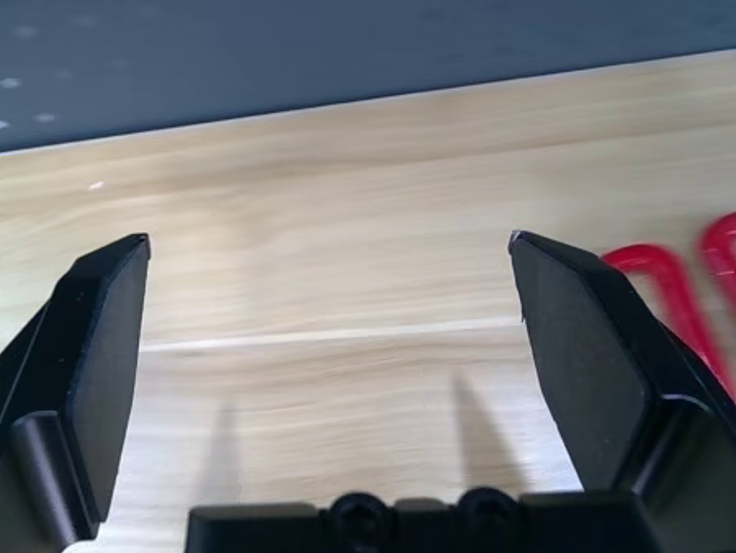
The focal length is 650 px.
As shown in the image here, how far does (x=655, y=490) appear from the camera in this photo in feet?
0.30

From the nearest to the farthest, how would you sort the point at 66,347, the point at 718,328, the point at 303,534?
1. the point at 303,534
2. the point at 66,347
3. the point at 718,328

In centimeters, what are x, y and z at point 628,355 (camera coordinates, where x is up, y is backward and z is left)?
(-1.1, -9.2, -3.5)

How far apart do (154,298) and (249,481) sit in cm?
7.9

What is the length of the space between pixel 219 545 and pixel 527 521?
0.03 meters

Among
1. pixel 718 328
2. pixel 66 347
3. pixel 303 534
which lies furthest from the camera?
pixel 718 328

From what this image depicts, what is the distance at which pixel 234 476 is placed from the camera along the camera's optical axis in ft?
0.67

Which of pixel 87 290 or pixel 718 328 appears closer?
pixel 87 290

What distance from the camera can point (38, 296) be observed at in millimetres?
250

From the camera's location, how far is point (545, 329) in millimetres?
120

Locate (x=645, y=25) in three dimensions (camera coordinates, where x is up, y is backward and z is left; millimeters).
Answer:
(93, -240, -102)

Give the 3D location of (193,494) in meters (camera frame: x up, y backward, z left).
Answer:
(-0.069, -0.206, 0.056)

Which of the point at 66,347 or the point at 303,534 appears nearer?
the point at 303,534

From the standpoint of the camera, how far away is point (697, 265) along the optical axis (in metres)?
0.21

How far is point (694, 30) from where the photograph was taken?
242 millimetres

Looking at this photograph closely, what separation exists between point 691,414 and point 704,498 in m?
0.01

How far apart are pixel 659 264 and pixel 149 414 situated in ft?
0.57

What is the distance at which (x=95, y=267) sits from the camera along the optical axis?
0.345 ft

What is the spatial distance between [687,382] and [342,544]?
52 millimetres

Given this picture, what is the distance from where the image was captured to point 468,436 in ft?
0.65

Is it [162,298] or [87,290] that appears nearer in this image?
[87,290]

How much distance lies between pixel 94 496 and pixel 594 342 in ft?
0.25

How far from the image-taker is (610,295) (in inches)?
4.03
